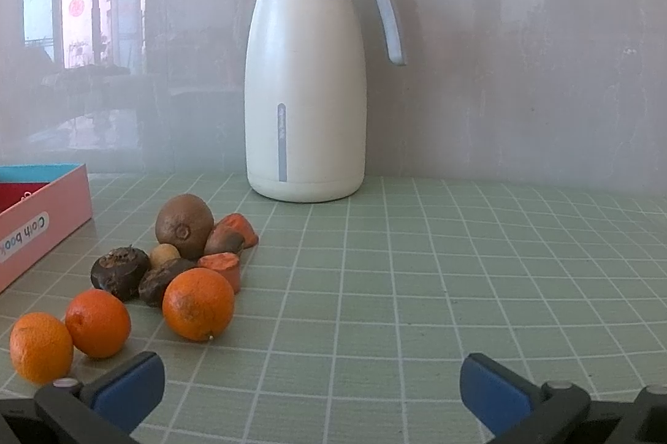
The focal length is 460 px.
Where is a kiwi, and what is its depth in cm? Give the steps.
Position in the image: (186, 222)
Endpoints: (175, 247), (195, 195)
Apparent span = √((195 - 175)² + (247 - 195)²) = 56 px
Actual span ≈ 4.3 cm
Depth = focal length × actual span / apparent span = 460 × 4.3 / 56 = 35.3 cm
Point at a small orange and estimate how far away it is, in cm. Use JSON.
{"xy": [97, 318], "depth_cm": 22.7}
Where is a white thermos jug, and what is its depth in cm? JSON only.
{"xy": [305, 52], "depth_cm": 40.2}
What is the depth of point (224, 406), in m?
0.212
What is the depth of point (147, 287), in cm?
27.7
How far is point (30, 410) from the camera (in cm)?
7.6
